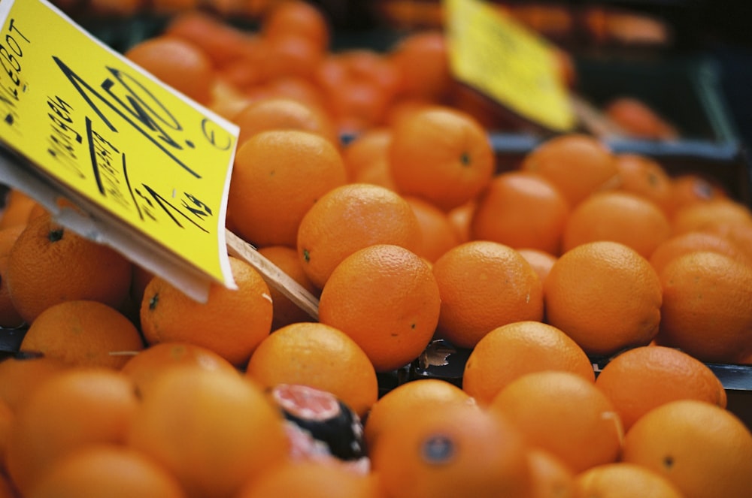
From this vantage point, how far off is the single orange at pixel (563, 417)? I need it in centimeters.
54.0
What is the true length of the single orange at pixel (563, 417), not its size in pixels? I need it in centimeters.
6.9
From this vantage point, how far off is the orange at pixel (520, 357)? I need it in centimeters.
60.2
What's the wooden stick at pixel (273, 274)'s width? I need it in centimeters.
1.2
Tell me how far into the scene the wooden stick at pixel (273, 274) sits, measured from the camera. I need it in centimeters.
66.4
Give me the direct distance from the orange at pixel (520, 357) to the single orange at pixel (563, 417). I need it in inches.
2.7
